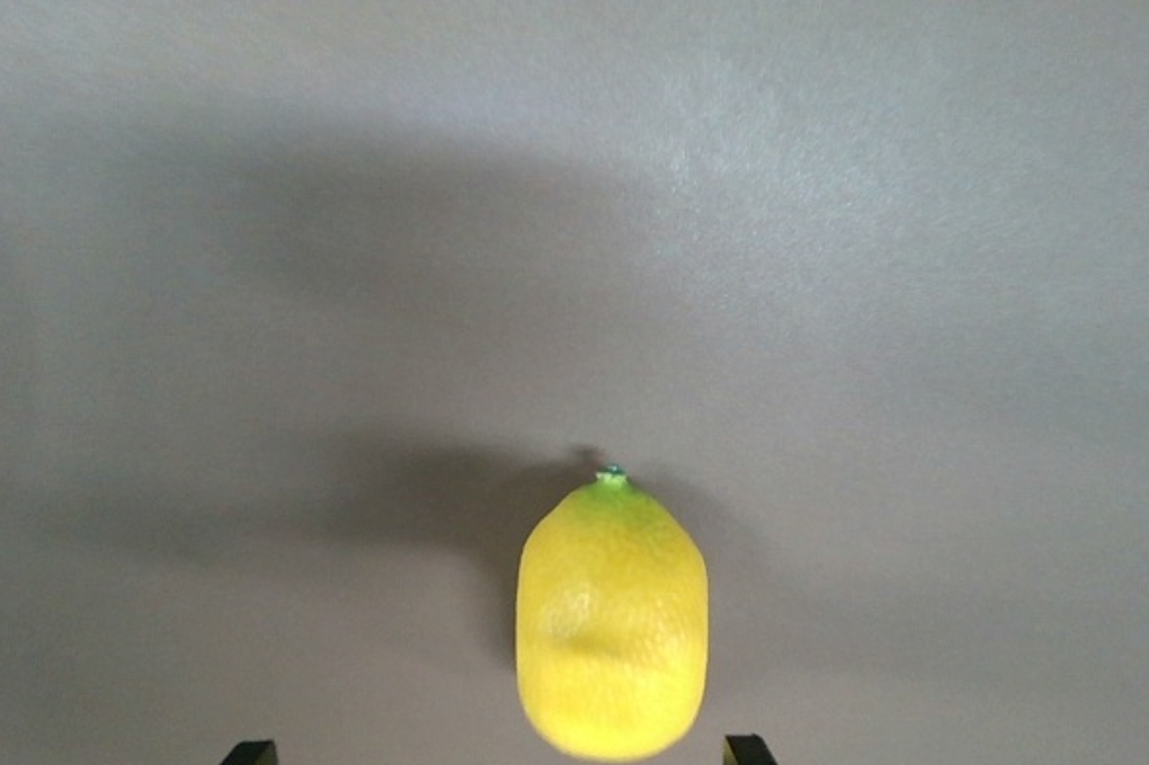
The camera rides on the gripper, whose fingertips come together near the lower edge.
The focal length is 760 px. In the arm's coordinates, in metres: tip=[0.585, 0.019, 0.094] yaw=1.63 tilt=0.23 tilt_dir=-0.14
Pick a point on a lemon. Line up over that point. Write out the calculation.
Lemon: at (611, 574)
Where the gripper would land: (519, 629)
Error right in the picture ~ 0.025 m
Error up in the picture ~ 0.019 m
Picture right, in the arm's axes = (cos(yaw), sin(yaw)) = (cos(1.63), sin(1.63)) = (-0.059, 0.998)
Picture up, in the arm's axes = (-sin(yaw), cos(yaw)) = (-0.998, -0.059)
Move = error right * picture right + error up * picture up = 0.025 * (-0.059, 0.998) + 0.019 * (-0.998, -0.059) = (-0.020, 0.024) m
Target = tip + move = (0.585, 0.019) + (-0.020, 0.024) = (0.565, 0.043) m
Length of the move = sqrt((-0.020)**2 + 0.024**2) = 0.031 m
Already lined up (within 0.02 m)? 0.031 >= 0.02, so no
